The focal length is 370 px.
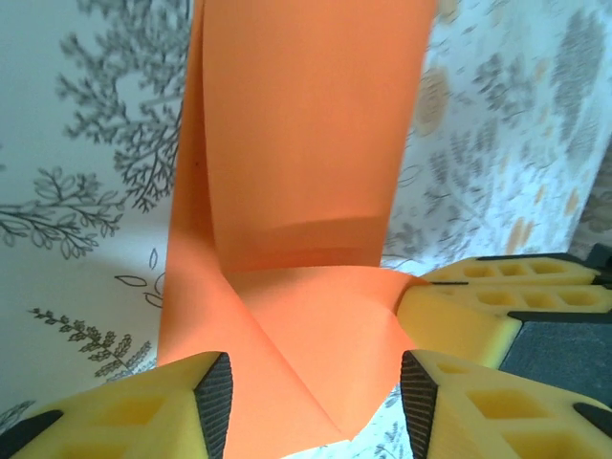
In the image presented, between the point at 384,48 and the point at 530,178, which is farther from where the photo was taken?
the point at 530,178

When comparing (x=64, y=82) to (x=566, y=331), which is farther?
(x=566, y=331)

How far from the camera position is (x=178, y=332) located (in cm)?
10.1

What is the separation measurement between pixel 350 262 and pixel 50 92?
0.11m

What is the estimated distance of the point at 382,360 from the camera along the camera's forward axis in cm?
15.0

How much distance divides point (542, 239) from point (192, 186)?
442 millimetres

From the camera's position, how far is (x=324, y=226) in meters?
0.13

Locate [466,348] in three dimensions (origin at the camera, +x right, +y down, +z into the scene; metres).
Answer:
(0.048, 0.037, 0.114)

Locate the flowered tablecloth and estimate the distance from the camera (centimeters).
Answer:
(77,143), 7.0 centimeters

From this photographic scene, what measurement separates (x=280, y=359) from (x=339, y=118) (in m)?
0.09

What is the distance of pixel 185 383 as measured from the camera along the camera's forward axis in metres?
0.07

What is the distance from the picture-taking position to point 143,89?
0.249ft

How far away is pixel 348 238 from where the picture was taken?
5.60 inches

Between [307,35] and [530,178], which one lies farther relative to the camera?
[530,178]

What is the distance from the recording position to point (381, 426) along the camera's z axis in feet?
0.76

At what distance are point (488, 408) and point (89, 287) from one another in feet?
0.28

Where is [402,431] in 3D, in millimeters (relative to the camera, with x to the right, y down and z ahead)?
(66, 144, 264)

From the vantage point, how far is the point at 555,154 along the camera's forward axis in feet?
1.11
